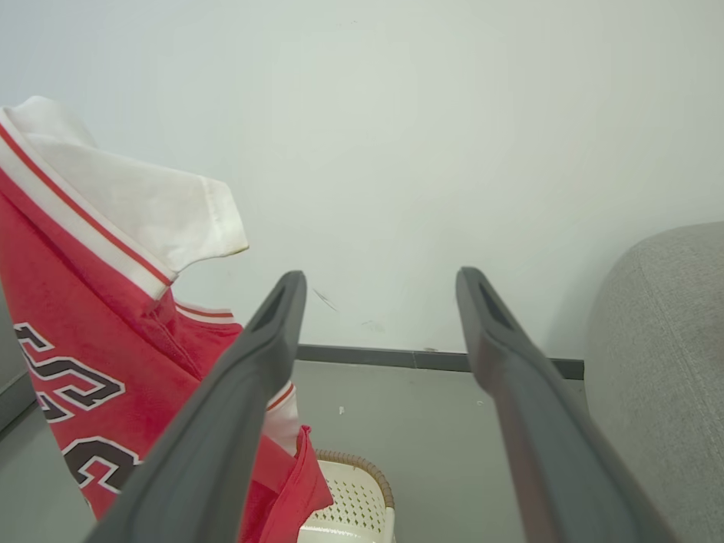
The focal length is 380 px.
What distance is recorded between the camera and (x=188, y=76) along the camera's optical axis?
1.744 ft

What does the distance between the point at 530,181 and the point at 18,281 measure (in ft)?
1.605

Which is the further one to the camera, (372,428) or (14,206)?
(372,428)

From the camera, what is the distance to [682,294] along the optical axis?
0.311m

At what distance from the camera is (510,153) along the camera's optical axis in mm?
453

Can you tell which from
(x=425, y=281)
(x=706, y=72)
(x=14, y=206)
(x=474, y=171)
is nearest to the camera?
(x=14, y=206)

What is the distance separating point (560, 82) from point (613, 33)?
6.1cm

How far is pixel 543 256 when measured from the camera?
1.710 ft

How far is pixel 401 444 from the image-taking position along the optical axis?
62.2cm

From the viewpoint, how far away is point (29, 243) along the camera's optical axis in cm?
17.9

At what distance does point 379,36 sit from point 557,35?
0.188m

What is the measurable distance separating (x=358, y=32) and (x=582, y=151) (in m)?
0.292

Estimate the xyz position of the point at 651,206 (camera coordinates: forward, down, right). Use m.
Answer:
(0.436, -0.076, 0.342)

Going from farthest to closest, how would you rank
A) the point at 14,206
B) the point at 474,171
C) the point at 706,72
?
the point at 474,171 → the point at 706,72 → the point at 14,206

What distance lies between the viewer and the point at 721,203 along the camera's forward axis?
0.406 meters

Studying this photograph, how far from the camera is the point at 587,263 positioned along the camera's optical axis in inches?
19.86

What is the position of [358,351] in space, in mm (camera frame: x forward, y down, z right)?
(771, 162, -5)

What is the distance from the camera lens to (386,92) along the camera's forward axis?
1.503 feet

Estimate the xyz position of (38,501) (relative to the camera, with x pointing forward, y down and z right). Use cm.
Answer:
(67.7, 43.2, -60.7)

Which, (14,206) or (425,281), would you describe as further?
(425,281)

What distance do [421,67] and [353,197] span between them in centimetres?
20.0

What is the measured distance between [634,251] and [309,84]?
1.417 ft

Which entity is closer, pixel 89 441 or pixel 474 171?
pixel 89 441
